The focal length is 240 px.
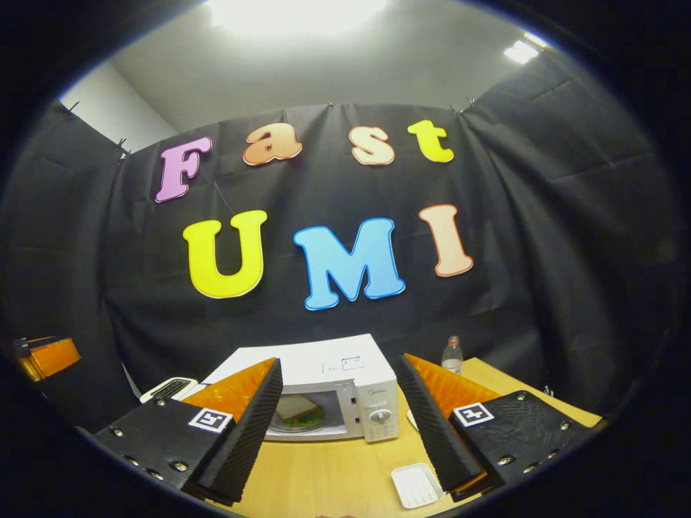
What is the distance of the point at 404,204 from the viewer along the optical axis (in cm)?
80.1

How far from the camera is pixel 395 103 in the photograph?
880mm

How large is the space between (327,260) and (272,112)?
0.778 metres

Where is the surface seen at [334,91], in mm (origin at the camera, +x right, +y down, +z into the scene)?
(-77, -1762, 1560)

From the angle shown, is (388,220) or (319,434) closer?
(319,434)

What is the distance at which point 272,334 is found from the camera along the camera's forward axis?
2.216 ft

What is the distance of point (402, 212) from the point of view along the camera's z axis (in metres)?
0.796

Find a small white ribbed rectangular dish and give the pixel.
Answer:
(417, 484)

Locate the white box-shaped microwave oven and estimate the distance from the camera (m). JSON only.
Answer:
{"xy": [333, 370], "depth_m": 0.417}

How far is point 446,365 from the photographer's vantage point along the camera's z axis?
52.8 cm

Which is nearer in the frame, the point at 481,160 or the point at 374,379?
the point at 374,379

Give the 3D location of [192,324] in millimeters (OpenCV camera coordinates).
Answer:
(-522, 255, 626)

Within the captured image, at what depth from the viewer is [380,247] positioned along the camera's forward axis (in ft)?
2.535

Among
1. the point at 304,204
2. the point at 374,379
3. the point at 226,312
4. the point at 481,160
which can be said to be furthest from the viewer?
the point at 481,160

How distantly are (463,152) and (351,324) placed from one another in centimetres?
97.8

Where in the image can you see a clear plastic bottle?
(451, 355)

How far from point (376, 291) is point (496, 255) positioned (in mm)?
541

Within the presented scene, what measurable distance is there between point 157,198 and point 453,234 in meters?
1.185

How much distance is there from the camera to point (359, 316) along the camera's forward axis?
742mm

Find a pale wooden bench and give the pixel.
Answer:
(333, 461)

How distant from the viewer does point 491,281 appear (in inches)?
31.01
